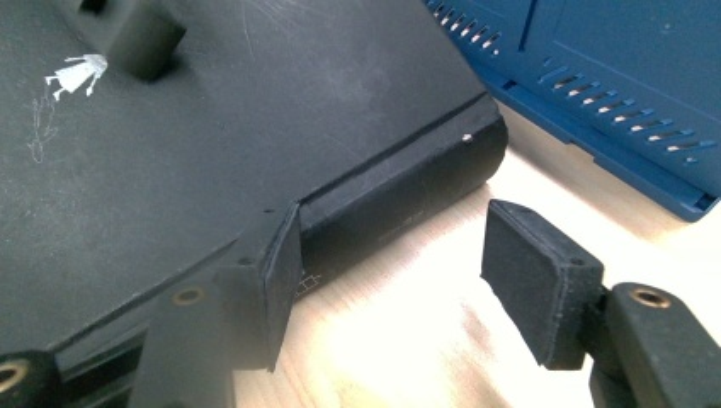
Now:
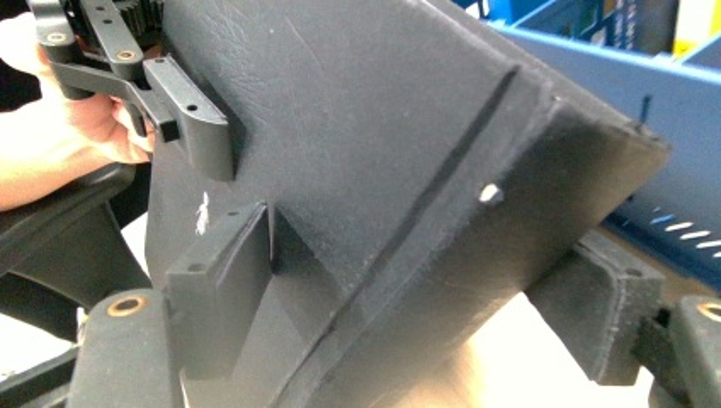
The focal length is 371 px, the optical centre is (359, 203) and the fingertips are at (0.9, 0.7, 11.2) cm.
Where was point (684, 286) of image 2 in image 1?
[566, 155]
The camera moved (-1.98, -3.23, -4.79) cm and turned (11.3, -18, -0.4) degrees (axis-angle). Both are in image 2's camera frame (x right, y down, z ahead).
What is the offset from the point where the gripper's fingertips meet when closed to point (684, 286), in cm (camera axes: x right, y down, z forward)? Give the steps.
In image 1: (566, 155)
Lens distortion: small
Corrected for the turn = (566, 155) rotated by (-11.3, 18, 0.4) degrees = (757, 228)
Shift in x = 757 - 684 = 73 px
Pixels from centre = 757 - 359 = 398 px
Depth = (focal length * move right - pixels from centre * move ahead) / shift = (371 * (-1.98) - 398 * (-4.79)) / 73 = (-734.58 - (-1906.42)) / 73 = 1171.84 / 73 = 16.1 cm
Right of the camera = (x - centre x) * depth / focal length = (684 - 359) * 16.1 / 371 = 14.1 cm
Down from the camera = (y - centre y) * depth / focal length = (286 - 203) * 16.1 / 371 = 3.6 cm
From the fingertips = (right, down, depth) - fingertips = (14.1, 3.6, 16.1) - (0.9, 0.7, 11.2) = (13.2, 2.9, 4.9) cm
Between the fingers? no
